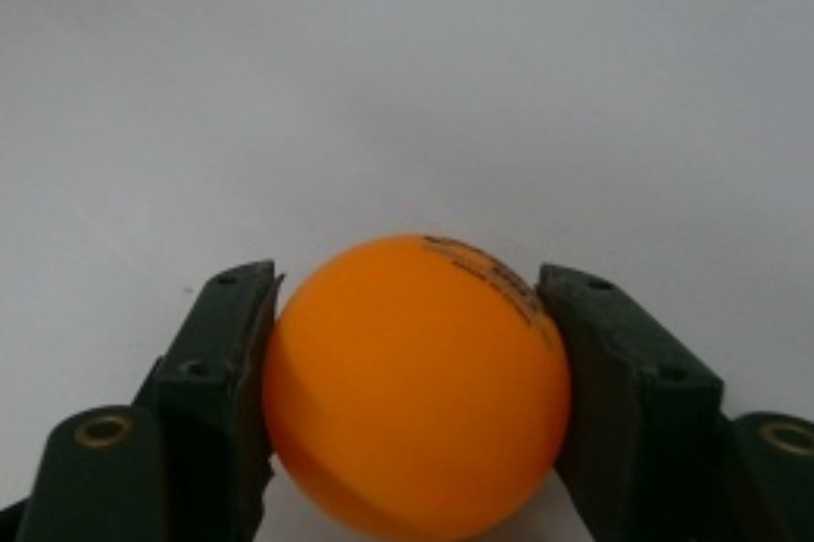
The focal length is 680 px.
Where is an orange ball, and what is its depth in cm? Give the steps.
Pixel: (413, 387)
Edges: (369, 533), (466, 243)
Size in the image = √((466 - 369)² + (533 - 243)²) = 306 px
True size ≈ 3.3 cm
Depth = focal length · true size / size in the image = 680 · 3.3 / 306 = 7.3 cm
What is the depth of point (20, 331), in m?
0.138
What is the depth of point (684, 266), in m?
0.130
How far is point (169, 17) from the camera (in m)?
0.176
